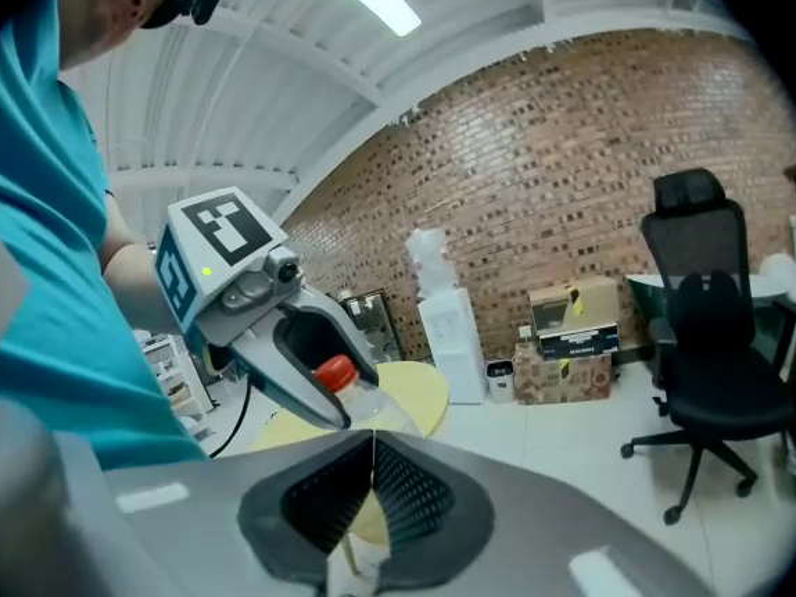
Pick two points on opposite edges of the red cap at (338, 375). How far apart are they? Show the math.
Actual size ≈ 2.4 cm
Opposite edges: (327, 361), (347, 387)
Size in the image = sqrt((347 - 327)^2 + (387 - 361)^2) = 33 px
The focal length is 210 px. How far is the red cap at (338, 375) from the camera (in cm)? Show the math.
Depth = focal length * actual size / size in the image = 210 * 2.4 / 33 = 15.3 cm
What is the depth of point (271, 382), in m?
0.125
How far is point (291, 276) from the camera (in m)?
0.159
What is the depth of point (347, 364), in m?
0.151
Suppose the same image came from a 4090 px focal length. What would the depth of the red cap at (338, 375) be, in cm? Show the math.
Depth = focal length * actual size / size in the image = 4090 * 2.4 / 33 = 297.5 cm
